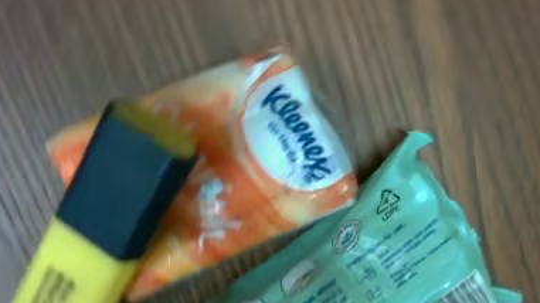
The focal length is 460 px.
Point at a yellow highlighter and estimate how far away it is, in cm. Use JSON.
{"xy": [139, 156], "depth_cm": 10.7}
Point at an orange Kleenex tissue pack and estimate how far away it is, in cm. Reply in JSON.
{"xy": [271, 179], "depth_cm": 13.3}
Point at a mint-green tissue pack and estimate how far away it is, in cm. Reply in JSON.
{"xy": [372, 296], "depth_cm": 14.8}
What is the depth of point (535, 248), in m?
0.18
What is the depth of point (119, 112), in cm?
10.6
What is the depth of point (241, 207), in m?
0.13
